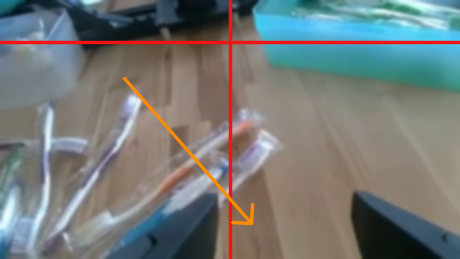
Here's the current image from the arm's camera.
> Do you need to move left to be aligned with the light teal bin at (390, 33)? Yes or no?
No.
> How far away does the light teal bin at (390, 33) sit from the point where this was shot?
About 29.8 centimetres.
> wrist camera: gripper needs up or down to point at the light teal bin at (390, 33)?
Up.
